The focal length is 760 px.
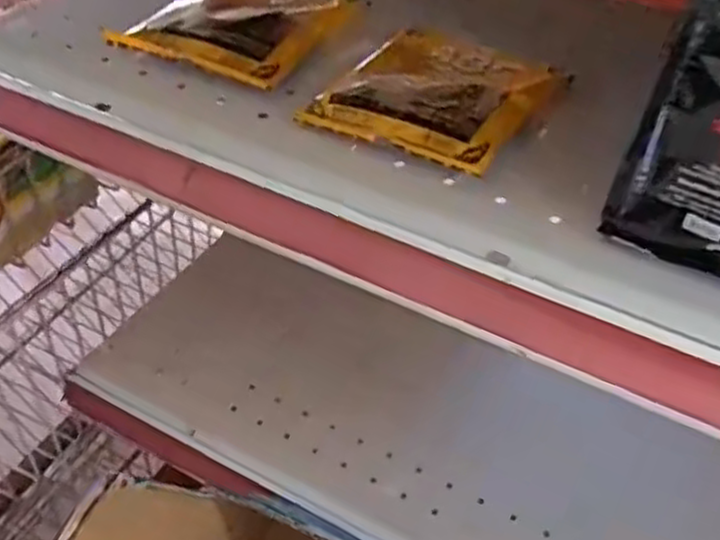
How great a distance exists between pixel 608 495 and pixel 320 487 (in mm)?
204

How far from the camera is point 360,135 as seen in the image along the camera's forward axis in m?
0.346

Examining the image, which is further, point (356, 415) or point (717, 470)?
point (356, 415)

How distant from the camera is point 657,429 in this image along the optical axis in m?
0.538

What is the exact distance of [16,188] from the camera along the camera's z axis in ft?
1.740

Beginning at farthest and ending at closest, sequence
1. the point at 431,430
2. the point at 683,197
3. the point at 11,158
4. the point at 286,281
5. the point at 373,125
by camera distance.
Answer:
the point at 286,281
the point at 431,430
the point at 11,158
the point at 373,125
the point at 683,197

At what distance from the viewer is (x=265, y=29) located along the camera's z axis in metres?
0.403

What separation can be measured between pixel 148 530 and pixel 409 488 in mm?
196

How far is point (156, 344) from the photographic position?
0.620 meters

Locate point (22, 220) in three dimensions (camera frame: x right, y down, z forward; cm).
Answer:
(-24.3, -3.5, 54.8)

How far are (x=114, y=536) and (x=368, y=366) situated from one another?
25.4 centimetres

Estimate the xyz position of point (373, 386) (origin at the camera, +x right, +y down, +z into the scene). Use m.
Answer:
(0.010, 0.093, 0.599)

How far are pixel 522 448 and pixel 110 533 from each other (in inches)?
11.60

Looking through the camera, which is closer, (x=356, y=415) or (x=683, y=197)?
(x=683, y=197)

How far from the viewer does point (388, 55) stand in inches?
16.02

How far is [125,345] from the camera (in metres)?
0.616

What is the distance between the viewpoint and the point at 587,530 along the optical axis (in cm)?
51.9

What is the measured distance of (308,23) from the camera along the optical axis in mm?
422

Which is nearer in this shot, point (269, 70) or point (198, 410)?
point (269, 70)

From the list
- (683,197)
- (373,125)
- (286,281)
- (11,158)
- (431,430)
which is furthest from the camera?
(286,281)

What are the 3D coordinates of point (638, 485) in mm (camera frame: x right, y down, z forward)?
(194, 151, 525)

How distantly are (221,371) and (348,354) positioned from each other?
0.340ft

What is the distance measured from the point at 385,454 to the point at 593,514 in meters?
0.153
